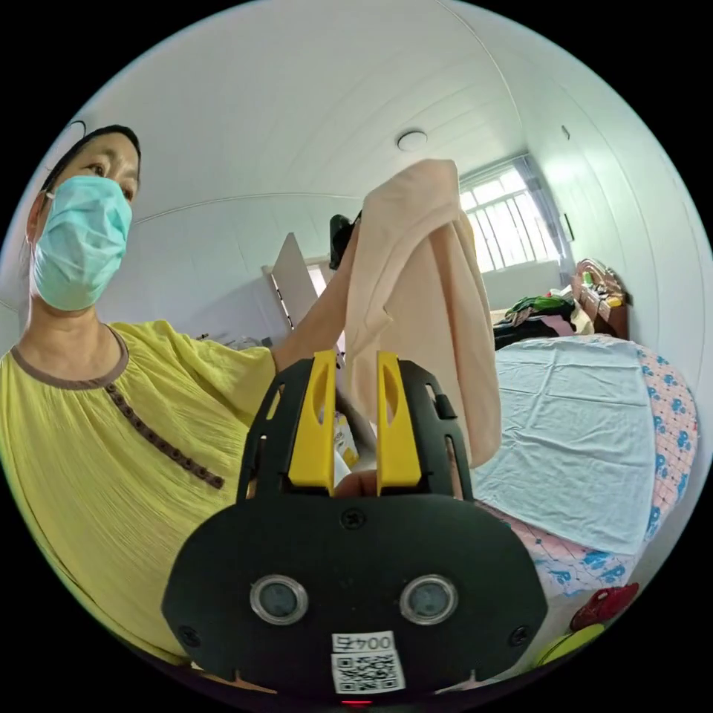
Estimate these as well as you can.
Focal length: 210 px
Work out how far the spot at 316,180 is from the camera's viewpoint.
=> Estimated at 7.9 ft.
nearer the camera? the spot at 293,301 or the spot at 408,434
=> The nearer one is the spot at 408,434.
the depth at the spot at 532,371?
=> It's 3.0 ft away.
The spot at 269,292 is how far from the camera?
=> 8.1 ft.
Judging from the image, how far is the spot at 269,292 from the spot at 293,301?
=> Just about 1.7 ft.
